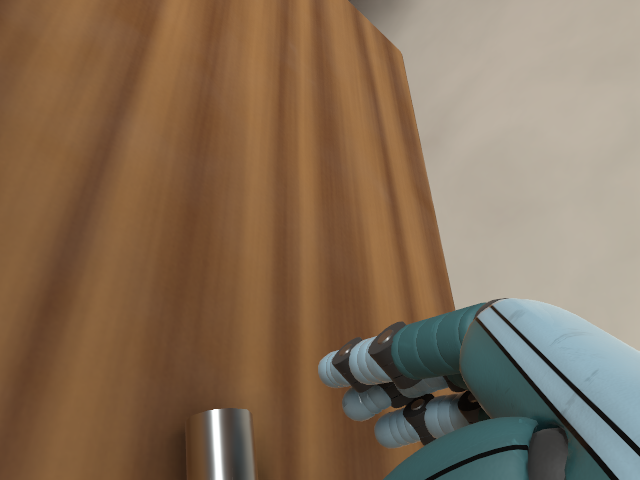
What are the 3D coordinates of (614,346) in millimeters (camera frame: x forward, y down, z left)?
(88, 17, -47)

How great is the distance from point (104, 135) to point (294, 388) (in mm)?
129

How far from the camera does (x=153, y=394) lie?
18.2cm

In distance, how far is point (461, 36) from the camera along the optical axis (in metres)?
1.343

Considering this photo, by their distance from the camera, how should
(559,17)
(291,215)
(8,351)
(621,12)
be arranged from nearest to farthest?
(8,351) < (291,215) < (621,12) < (559,17)

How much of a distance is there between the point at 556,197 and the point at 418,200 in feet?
2.062

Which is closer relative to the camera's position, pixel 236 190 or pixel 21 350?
pixel 21 350

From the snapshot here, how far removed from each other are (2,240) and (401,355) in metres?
0.126

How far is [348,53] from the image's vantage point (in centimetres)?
45.4

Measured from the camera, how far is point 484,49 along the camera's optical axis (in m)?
1.258

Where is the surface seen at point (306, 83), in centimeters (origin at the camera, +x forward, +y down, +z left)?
(37.2, -10.6, 0.9)

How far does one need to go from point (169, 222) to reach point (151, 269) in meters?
0.025

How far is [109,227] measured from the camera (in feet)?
0.660

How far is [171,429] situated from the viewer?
0.181 metres

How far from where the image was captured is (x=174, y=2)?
0.303 meters

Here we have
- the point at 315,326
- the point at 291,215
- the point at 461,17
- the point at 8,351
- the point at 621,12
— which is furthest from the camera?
the point at 461,17

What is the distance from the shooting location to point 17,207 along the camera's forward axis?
0.587 feet

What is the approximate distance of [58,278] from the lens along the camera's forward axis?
0.177 meters

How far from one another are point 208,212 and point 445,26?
4.390 feet

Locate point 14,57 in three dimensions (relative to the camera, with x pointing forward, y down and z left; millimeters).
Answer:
(206, -69, 115)

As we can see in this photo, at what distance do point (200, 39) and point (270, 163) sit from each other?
8.0 cm

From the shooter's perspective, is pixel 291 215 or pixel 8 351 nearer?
pixel 8 351
